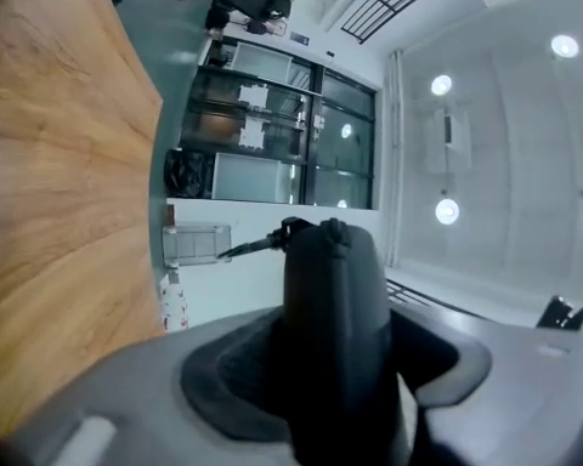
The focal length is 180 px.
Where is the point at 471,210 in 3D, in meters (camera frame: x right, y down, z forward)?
(3.117, -0.345, 2.241)

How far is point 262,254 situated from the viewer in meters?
3.21

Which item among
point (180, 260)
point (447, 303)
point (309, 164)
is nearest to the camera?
point (447, 303)

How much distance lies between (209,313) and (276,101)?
13.011 feet

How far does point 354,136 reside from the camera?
11.918 feet

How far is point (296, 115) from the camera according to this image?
3205mm

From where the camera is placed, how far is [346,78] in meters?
3.19

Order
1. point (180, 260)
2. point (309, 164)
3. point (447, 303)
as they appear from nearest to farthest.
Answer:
point (447, 303), point (180, 260), point (309, 164)

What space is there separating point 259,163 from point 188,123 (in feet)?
4.64

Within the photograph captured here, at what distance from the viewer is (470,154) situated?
214.7 cm

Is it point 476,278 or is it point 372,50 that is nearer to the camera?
point 476,278

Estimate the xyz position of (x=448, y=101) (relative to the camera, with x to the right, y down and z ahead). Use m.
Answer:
(3.049, -2.688, 2.282)

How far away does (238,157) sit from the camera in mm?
3153

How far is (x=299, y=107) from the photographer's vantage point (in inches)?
125.24

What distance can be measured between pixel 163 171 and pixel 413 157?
4732mm

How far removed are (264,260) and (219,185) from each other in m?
1.51

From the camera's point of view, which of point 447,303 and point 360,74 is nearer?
point 447,303

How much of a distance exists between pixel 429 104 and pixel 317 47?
2.70 m

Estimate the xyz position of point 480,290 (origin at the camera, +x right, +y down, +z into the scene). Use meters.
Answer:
(3.118, 1.095, 2.058)

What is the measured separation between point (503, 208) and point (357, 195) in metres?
2.93

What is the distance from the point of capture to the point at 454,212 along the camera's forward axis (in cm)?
252.8

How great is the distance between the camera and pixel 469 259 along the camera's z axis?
2290 mm

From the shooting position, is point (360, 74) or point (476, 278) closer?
point (476, 278)
